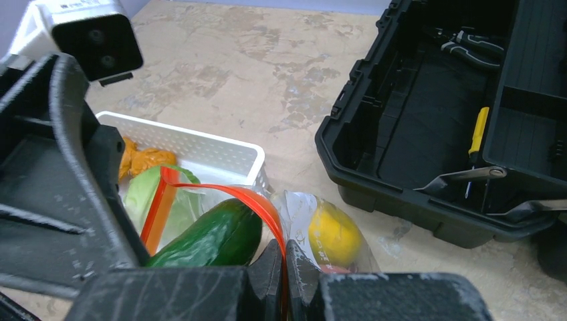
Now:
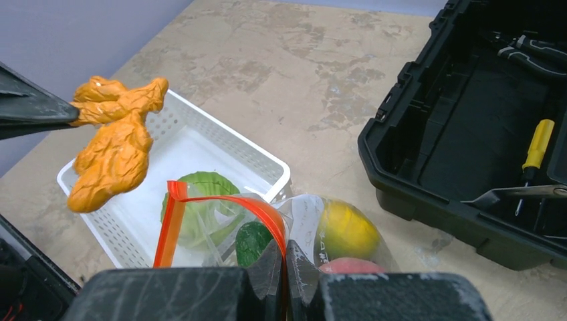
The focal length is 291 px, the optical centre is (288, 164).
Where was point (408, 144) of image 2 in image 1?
[365, 139]
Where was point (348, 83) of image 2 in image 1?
[305, 83]
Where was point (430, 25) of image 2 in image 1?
[377, 23]
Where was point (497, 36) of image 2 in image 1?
[439, 32]
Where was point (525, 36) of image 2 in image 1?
[463, 31]
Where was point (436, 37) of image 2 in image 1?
[383, 35]
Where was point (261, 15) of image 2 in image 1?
[215, 19]
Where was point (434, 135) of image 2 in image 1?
[389, 128]
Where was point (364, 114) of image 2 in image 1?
[323, 112]
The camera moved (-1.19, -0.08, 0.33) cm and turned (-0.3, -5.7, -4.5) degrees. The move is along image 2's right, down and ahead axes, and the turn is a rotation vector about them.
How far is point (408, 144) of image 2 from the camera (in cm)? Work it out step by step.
Match in image 1: (365, 139)
Lens distortion: small
With the camera's turn undone = (365, 139) rotated by (0.3, 5.7, 4.5) degrees = (399, 144)
Shift in x = 399 − 408 = -9 px, too small to triangulate
Depth ≈ 36.6 cm
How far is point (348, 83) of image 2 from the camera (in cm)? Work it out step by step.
Match in image 1: (305, 83)
Lens distortion: small
With the camera's turn undone = (305, 83) rotated by (0.3, 5.7, 4.5) degrees = (341, 83)
Shift in x = 341 − 348 = -7 px, too small to triangulate
Depth ≈ 51.0 cm
